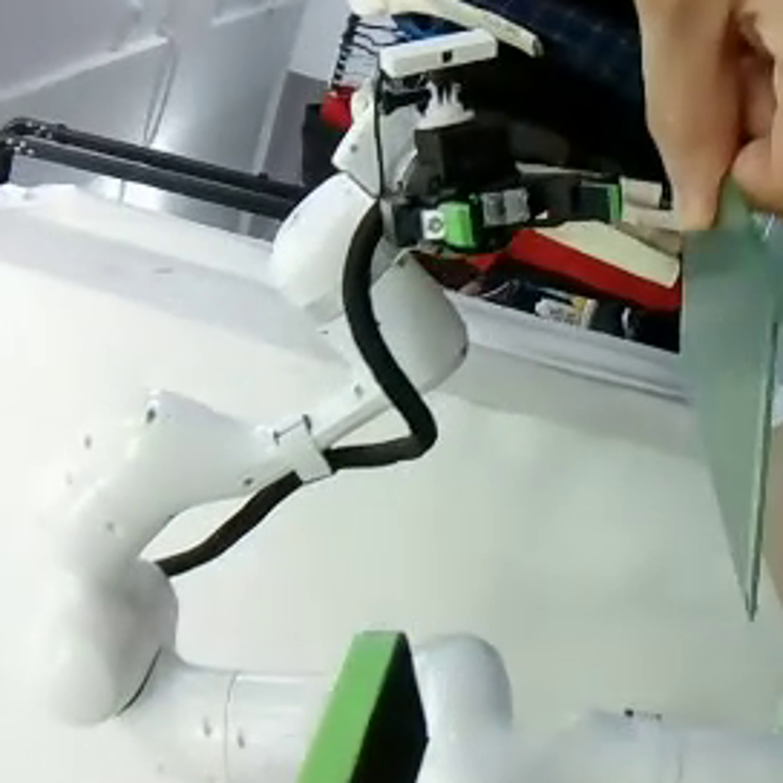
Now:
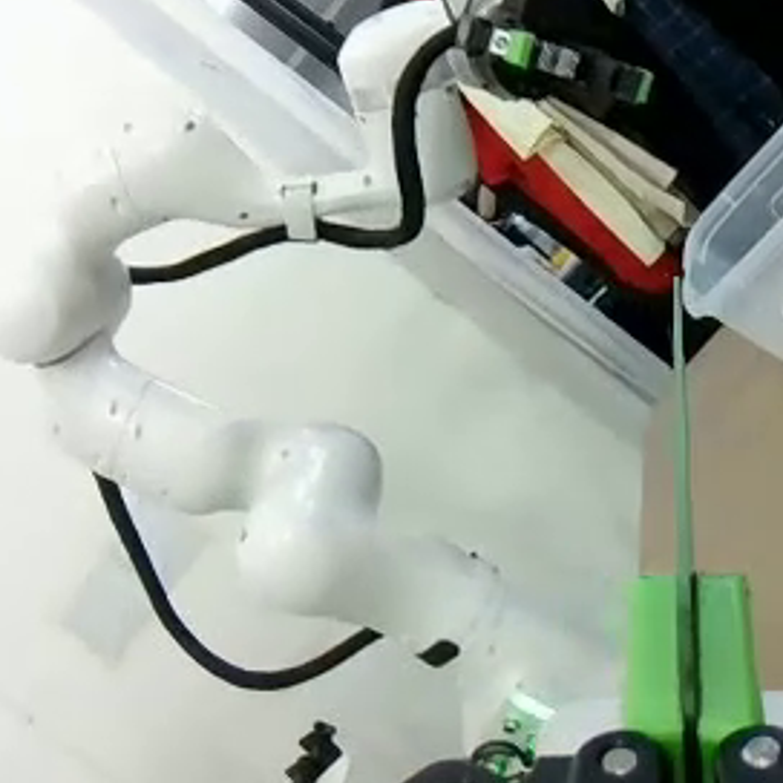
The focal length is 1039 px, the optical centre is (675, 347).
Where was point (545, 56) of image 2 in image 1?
[488, 209]
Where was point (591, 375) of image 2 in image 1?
[659, 414]
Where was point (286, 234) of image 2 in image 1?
[299, 479]
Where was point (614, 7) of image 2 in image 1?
[531, 49]
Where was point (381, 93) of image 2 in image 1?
[332, 300]
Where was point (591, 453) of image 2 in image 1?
[690, 492]
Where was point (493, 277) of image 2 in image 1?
[526, 356]
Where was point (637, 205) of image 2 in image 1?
[635, 233]
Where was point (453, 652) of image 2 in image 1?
out of view
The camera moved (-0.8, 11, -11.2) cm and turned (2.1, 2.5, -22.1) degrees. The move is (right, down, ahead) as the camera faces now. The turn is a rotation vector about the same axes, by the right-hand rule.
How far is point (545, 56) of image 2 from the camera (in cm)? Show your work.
Same point in image 1: (488, 209)
Lens distortion: too large to triangulate
Depth ~ 73.7 cm
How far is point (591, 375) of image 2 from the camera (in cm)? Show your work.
Same point in image 1: (659, 414)
Lens distortion: small
Without the rotation = (659, 414) rotated by (-2.1, -2.5, 22.1) degrees = (583, 432)
Disparity in y = 432 - 375 = 57 px
Pixels from centre = 432 - 347 = 85 px
Depth = (focal length * move down - pixels from centre * move ahead) / disparity = (1039 * 11 - 85 * (-11.2)) / 57 = (11429 - (-952)) / 57 = 12381 / 57 = 217.2 cm
